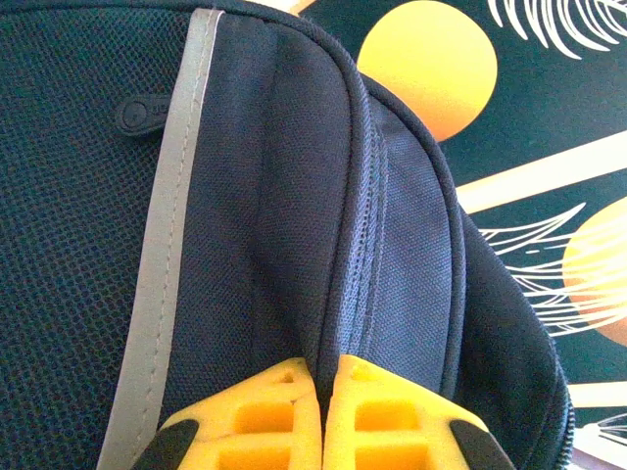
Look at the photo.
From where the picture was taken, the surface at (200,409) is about 7cm away.
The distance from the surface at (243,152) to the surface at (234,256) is 3cm.
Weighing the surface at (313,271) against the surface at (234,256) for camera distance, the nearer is the surface at (313,271).
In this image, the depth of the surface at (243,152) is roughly 12cm.
